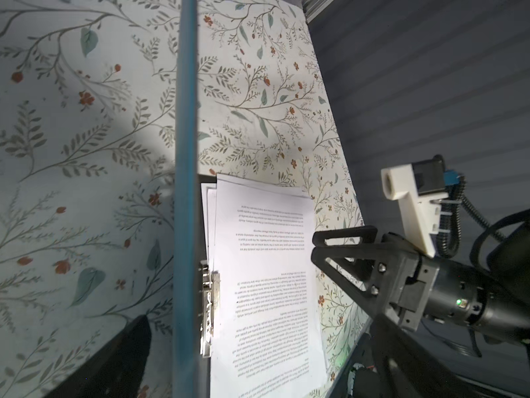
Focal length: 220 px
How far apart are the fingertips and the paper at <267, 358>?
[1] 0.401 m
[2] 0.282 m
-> [2] 0.282 m
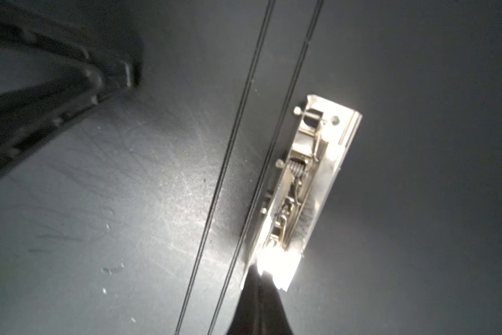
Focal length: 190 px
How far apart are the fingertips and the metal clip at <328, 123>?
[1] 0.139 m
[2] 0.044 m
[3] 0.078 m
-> [3] 0.078 m
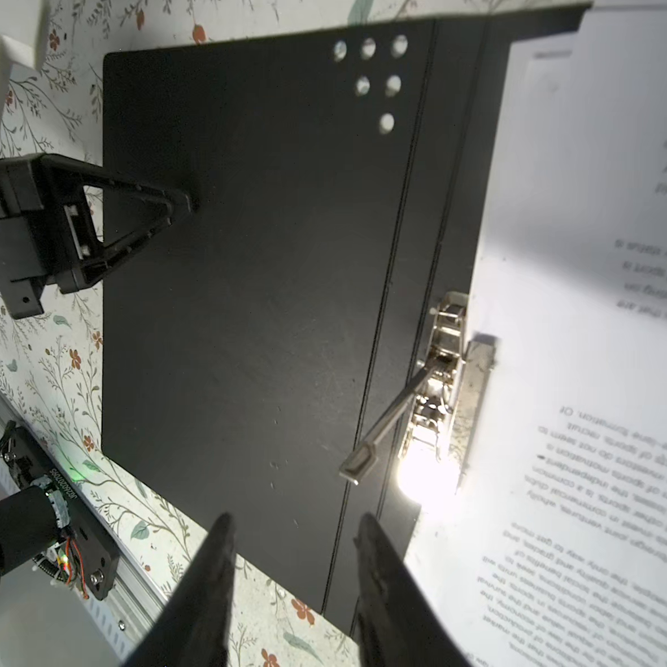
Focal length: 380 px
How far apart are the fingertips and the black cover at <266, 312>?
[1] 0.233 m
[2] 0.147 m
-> [2] 0.147 m
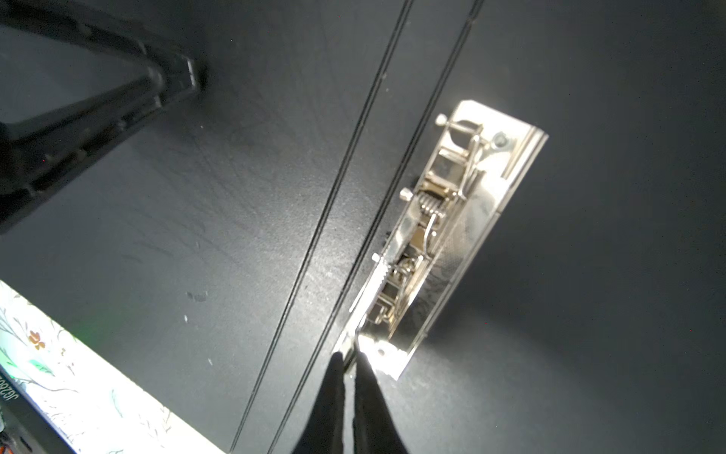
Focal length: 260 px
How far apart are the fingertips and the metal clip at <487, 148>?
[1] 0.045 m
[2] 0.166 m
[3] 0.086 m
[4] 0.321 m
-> [3] 0.086 m
